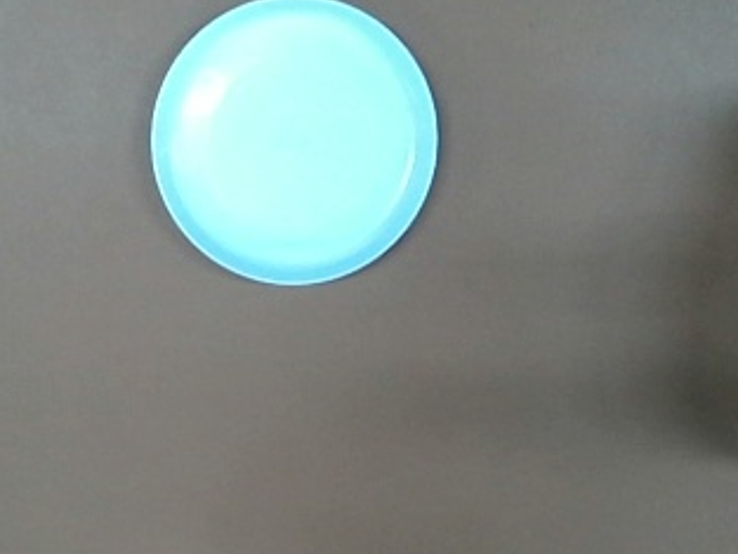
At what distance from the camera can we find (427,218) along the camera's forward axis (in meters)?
0.627

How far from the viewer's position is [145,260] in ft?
2.024

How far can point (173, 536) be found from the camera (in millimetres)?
645

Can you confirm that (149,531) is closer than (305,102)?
No

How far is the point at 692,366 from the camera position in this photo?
2.147ft

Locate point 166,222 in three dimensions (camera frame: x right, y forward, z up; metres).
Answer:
(-0.139, 0.615, 0.037)

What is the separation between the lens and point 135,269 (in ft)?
2.025

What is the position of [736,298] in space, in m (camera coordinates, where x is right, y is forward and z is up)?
(0.247, 0.650, -0.015)

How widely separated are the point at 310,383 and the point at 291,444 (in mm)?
47

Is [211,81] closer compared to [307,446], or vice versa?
[211,81]

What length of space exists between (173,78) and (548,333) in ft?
1.000

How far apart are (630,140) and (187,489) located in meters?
0.387

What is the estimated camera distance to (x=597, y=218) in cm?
63.5

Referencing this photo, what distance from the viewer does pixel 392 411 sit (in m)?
0.644

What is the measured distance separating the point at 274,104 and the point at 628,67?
232 millimetres

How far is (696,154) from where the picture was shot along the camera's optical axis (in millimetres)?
634

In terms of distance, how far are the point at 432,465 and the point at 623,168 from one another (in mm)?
240

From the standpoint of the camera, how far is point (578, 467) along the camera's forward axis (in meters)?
0.659

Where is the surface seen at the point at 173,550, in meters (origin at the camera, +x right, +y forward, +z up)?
(-0.142, 0.647, -0.199)

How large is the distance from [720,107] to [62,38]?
435 mm
